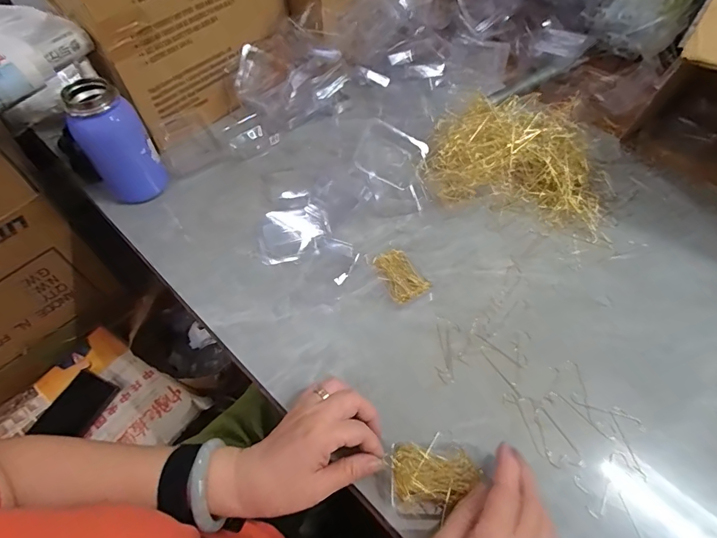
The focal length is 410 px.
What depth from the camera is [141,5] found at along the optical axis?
49.1 cm

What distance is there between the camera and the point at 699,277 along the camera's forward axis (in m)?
0.483

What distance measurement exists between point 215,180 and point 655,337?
57.4 cm

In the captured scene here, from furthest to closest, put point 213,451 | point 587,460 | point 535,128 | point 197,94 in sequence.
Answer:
point 197,94
point 535,128
point 587,460
point 213,451

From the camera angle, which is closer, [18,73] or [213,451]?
[213,451]

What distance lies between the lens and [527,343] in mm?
438

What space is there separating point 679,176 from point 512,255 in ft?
1.002

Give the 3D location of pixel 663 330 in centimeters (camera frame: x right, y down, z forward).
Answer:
(32.9, 6.7, 44.5)

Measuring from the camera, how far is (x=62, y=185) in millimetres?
1028

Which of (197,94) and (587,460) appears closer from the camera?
(587,460)

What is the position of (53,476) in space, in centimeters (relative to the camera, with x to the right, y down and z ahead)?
(-21.9, 14.9, 29.7)

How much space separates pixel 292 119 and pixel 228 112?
0.388 feet

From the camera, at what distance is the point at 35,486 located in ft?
0.932

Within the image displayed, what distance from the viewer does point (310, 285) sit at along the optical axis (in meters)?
0.478

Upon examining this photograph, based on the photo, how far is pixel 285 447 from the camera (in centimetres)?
32.4

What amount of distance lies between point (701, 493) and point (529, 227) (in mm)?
310

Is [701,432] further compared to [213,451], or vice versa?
[701,432]

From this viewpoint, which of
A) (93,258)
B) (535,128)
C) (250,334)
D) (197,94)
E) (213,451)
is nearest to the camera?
(213,451)

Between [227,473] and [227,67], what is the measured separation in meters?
0.561

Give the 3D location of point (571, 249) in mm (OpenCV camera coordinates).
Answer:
(261, -24, 508)

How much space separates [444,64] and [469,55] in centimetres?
4.3

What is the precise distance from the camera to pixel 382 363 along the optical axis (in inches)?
16.81

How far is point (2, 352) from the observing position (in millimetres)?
688
